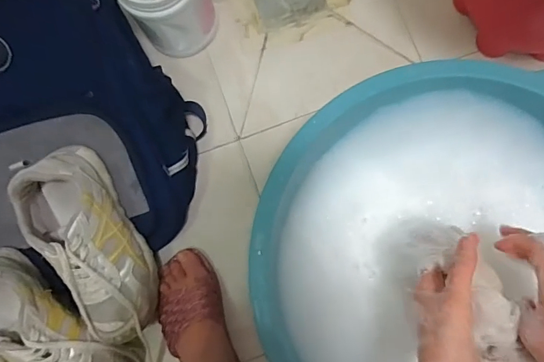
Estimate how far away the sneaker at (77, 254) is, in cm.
51.3
